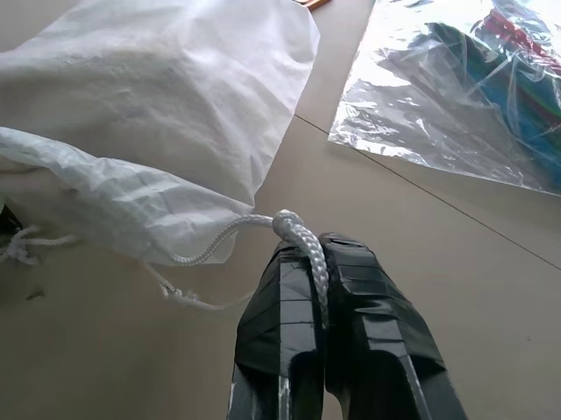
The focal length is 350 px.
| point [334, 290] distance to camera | 6.7 centimetres. |
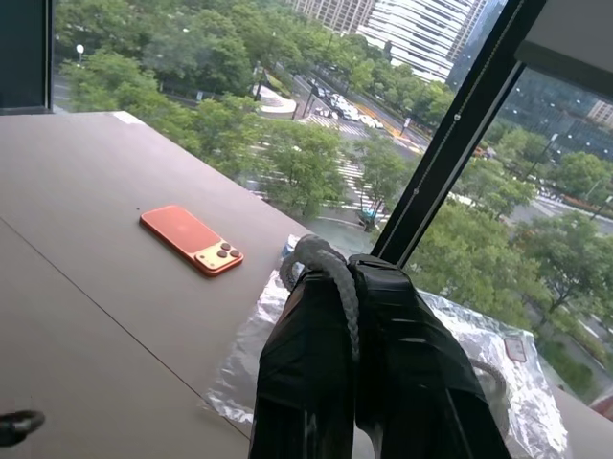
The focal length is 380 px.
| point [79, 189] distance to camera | 55.9 centimetres. |
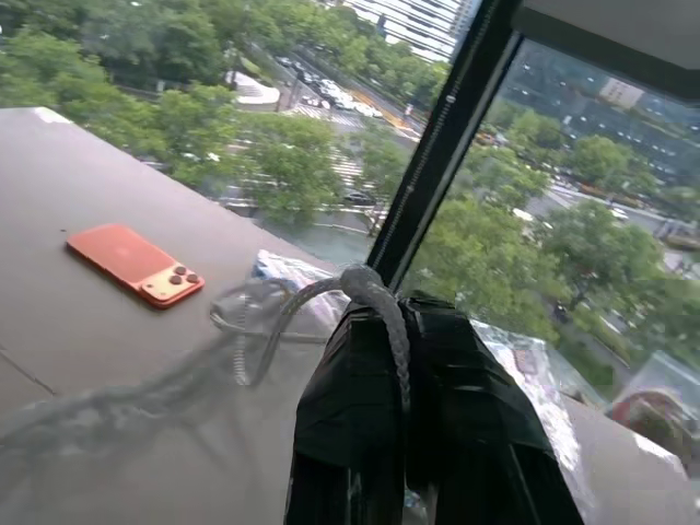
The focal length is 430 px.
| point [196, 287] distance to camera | 49.4 centimetres. |
